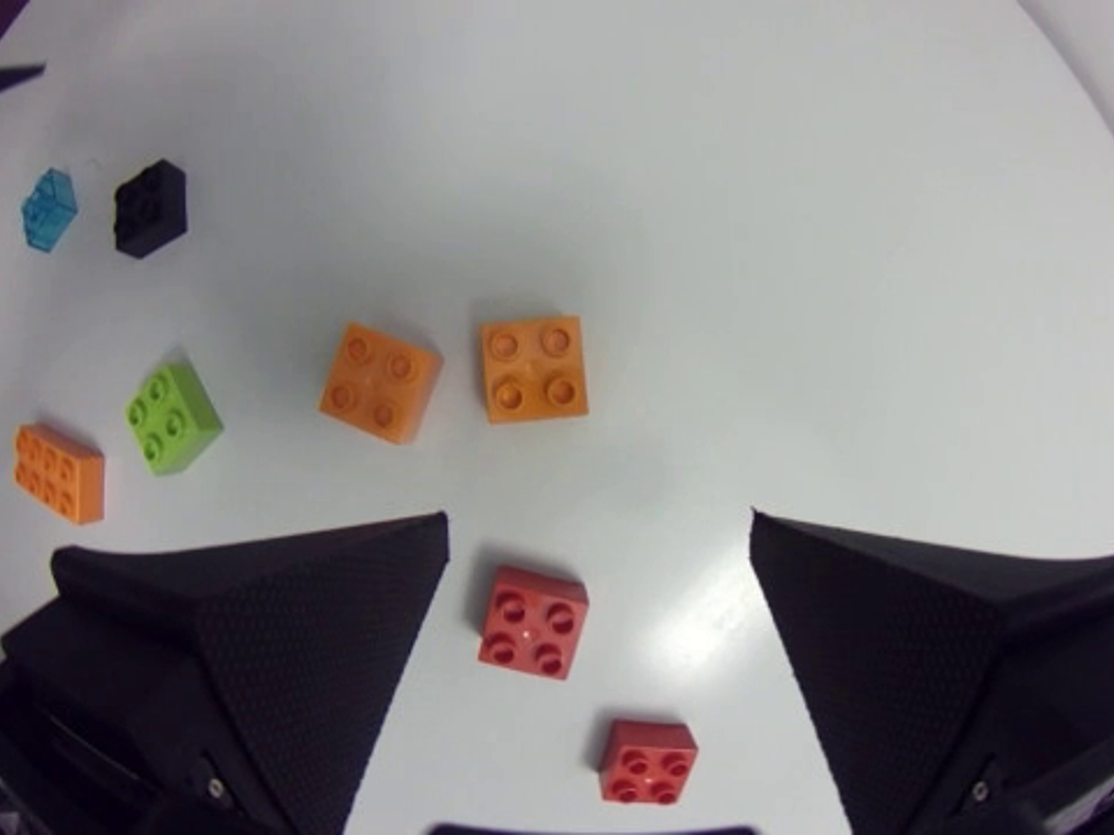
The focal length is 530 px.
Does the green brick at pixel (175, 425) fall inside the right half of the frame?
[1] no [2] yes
[1] no
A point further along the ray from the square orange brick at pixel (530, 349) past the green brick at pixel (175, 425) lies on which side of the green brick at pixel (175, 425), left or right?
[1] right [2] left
[2] left
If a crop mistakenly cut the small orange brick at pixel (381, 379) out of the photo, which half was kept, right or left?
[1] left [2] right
[2] right
